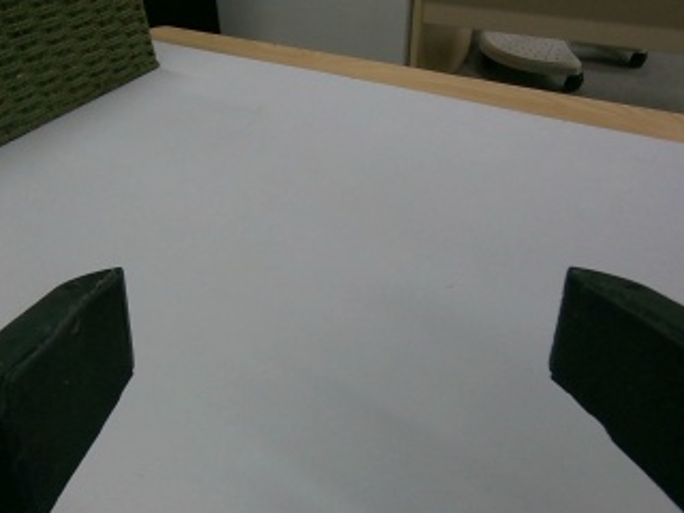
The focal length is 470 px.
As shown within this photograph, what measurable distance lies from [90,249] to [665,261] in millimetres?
352

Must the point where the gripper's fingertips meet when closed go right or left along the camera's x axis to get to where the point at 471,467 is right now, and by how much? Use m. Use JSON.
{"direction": "right", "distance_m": 0.054}

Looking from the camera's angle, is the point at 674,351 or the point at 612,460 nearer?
the point at 674,351

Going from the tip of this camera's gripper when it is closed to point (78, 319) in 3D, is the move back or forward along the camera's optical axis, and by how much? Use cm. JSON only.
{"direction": "back", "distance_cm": 4.2}

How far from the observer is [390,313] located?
0.836 feet

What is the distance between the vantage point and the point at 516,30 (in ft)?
4.362

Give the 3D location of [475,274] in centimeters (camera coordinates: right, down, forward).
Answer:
(7.6, 1.0, 27.5)

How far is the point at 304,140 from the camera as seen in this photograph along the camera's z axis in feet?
1.281

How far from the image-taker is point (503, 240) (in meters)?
0.296

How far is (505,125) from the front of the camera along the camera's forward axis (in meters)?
0.396

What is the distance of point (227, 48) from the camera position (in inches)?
23.07

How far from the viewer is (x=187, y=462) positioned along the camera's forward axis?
0.195 metres

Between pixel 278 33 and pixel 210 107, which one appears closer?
pixel 210 107

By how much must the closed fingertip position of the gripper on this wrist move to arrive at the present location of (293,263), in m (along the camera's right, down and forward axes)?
(-0.028, -0.002, 0.171)

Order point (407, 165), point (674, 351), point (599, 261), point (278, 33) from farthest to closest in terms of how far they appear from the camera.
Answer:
point (278, 33) > point (407, 165) > point (599, 261) > point (674, 351)

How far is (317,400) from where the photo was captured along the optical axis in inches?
8.55

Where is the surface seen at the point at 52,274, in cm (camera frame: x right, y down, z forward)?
(-18.5, 1.2, 27.9)

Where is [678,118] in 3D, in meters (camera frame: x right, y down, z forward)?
(0.290, -0.120, 0.429)

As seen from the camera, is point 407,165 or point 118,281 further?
point 407,165

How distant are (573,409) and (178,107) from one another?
40.8 centimetres

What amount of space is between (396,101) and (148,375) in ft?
1.073

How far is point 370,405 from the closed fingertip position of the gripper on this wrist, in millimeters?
121

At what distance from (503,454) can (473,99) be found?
36.2 cm

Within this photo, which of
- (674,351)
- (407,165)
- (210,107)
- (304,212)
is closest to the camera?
(674,351)

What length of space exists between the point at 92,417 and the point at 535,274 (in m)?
0.251

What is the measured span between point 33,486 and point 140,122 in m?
0.424

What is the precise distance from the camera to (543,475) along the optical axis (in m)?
0.194
